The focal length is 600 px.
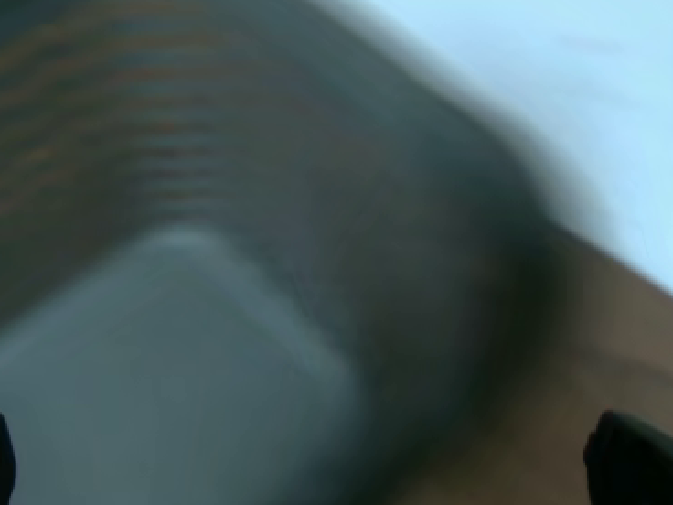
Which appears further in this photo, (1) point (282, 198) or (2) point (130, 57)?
(1) point (282, 198)

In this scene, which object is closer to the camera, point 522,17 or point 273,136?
point 273,136

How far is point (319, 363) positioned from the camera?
1.470 ft

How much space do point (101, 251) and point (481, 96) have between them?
34.5cm

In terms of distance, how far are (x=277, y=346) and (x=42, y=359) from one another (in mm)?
173

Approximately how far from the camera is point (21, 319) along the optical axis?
425 millimetres

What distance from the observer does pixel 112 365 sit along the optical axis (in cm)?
42.7

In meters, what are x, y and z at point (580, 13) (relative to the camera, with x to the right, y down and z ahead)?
(0.169, -0.167, 0.420)

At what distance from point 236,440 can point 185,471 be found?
0.040 meters

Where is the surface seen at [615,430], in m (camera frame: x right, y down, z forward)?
(0.042, 0.027, 0.092)

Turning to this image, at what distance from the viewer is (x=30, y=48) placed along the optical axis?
0.318 metres

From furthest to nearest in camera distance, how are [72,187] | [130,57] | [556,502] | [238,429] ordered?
[556,502]
[238,429]
[72,187]
[130,57]

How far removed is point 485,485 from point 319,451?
0.424 ft

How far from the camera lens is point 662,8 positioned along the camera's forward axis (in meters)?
0.384

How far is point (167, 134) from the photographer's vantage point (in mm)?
396

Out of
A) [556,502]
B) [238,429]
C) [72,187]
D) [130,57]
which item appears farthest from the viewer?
[556,502]

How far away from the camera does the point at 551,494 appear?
1.474 ft

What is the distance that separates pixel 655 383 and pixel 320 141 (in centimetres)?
35.5

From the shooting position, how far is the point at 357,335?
42.8cm

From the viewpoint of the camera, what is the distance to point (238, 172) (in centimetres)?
40.4

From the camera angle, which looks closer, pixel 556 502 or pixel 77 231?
pixel 77 231

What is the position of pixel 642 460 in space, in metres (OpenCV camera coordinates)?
(0.042, 0.028, 0.085)

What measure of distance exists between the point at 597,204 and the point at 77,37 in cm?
42.5
